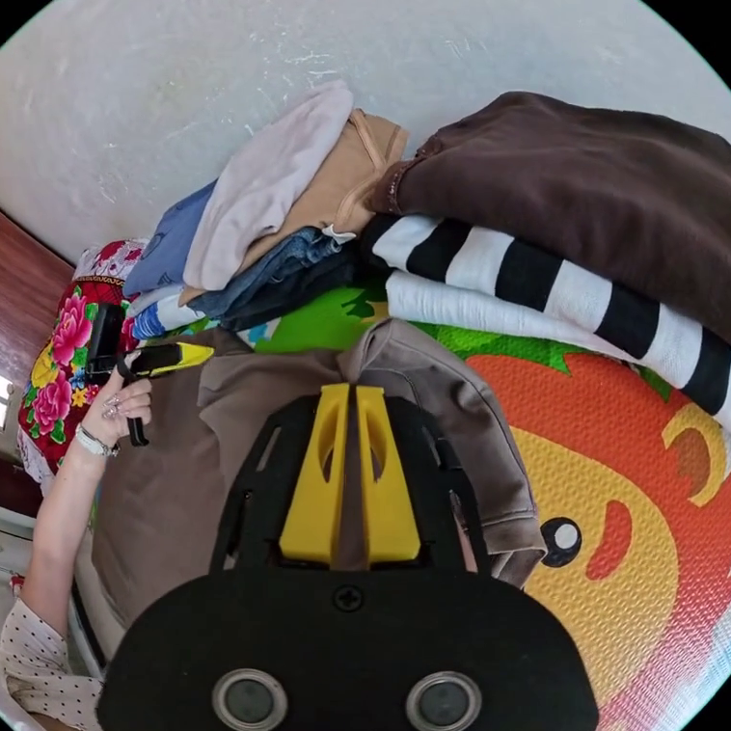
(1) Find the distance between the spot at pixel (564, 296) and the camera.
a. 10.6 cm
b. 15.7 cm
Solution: b
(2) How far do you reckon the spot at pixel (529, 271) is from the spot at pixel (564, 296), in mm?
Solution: 31 mm
